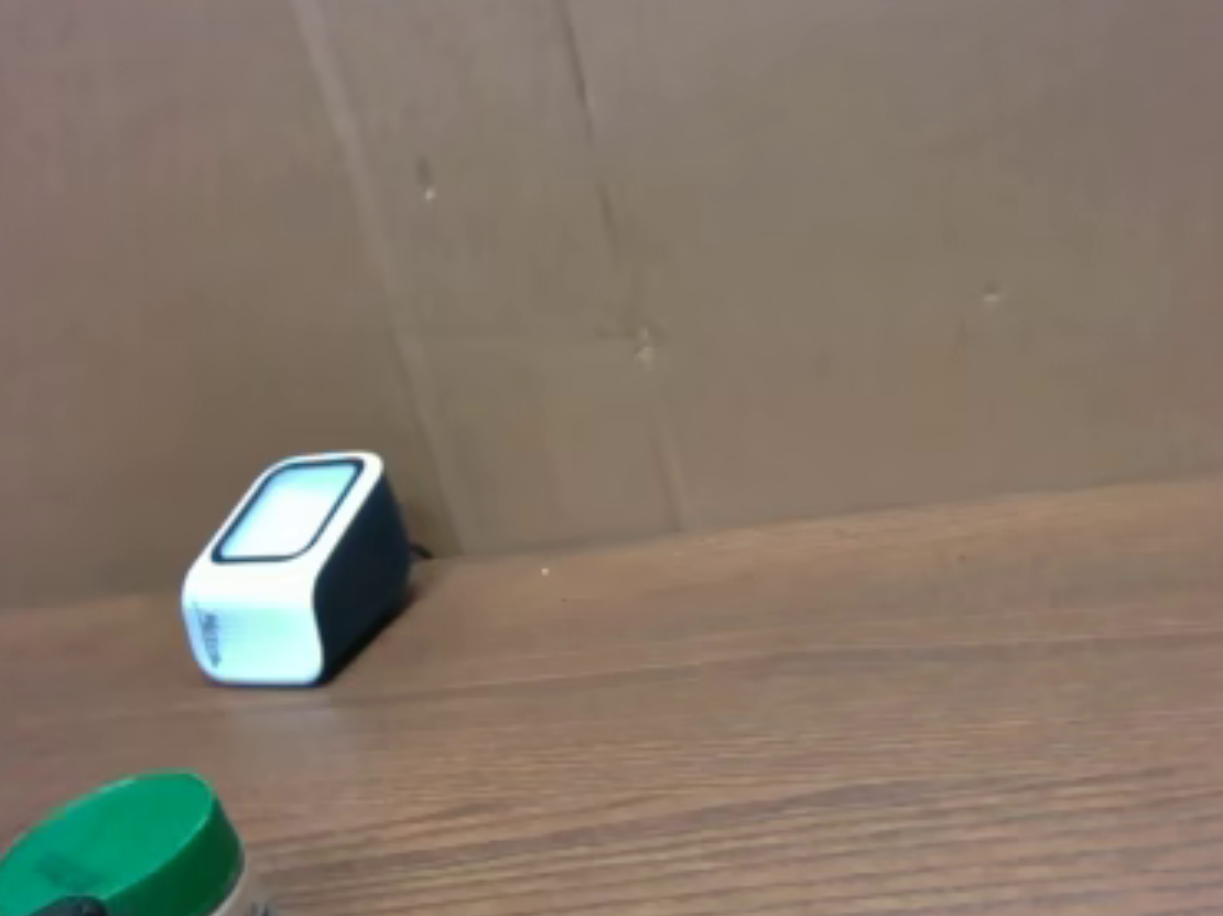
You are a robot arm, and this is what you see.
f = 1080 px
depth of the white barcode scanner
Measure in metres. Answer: Roughly 0.552 metres.
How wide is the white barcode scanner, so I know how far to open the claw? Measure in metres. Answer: Roughly 0.116 metres.
